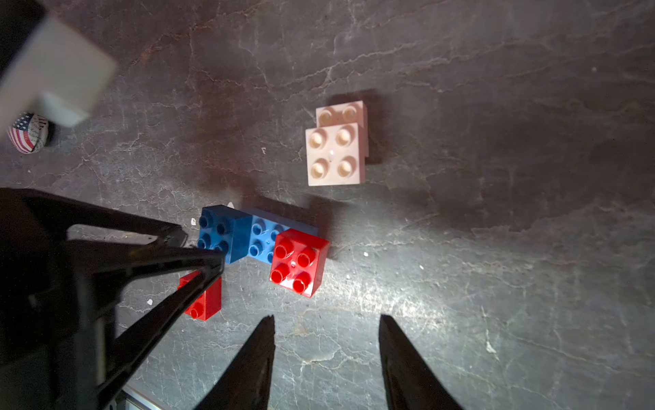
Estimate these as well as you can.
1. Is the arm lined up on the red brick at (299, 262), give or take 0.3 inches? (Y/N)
N.
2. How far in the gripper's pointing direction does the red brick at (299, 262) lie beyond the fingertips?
Approx. 4.9 centimeters.
